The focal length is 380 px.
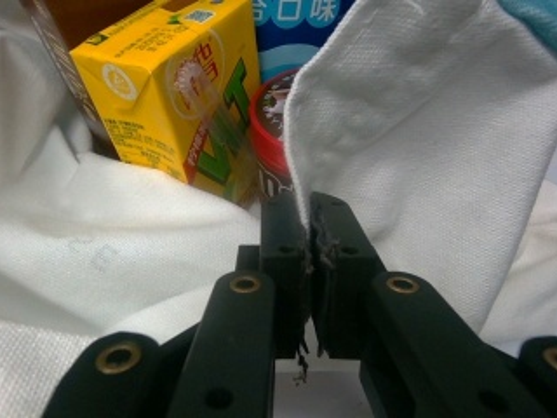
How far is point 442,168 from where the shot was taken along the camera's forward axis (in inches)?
3.95

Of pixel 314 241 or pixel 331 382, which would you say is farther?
pixel 331 382

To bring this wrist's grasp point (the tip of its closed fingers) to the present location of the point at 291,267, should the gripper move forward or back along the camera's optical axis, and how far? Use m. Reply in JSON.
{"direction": "back", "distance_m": 0.036}

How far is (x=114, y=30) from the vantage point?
14.1 centimetres

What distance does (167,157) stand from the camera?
0.497 ft

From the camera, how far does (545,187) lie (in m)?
0.202

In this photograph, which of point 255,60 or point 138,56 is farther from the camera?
point 255,60

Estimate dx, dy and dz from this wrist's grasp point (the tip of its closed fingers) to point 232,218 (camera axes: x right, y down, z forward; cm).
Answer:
(-2.2, -0.3, 3.3)

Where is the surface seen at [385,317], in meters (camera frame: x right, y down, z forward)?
(0.018, 0.018, 0.063)

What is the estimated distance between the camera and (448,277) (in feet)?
0.349

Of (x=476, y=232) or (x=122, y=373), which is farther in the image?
(x=476, y=232)

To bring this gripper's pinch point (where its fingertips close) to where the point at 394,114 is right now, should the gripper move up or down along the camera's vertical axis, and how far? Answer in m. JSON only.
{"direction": "up", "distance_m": 0.030}

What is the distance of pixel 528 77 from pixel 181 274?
0.396ft

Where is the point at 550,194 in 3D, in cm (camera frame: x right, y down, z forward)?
(13.8, -0.8, 19.7)

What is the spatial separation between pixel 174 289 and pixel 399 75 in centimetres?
10.7

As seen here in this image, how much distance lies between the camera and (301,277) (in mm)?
78

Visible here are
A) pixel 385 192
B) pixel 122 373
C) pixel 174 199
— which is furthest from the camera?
pixel 174 199

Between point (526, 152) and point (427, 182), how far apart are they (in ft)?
0.076

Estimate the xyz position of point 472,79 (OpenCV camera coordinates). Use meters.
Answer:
(0.044, -0.030, 0.088)

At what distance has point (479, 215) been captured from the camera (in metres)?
0.097

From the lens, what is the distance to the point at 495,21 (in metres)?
0.078

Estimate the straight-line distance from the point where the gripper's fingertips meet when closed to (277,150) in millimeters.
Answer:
42

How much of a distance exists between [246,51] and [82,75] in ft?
0.217

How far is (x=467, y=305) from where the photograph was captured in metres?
0.104

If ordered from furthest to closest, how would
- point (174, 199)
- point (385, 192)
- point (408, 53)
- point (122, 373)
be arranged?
point (174, 199) → point (385, 192) → point (408, 53) → point (122, 373)

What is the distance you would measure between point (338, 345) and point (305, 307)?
0.010 m

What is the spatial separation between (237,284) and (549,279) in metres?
0.151
